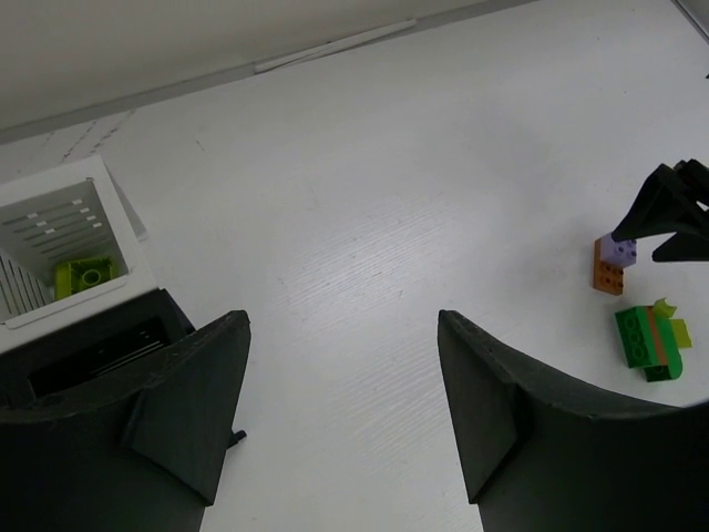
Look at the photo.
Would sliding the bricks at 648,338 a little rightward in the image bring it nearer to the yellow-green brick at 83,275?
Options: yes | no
no
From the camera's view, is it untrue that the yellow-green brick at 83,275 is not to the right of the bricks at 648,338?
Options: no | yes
no
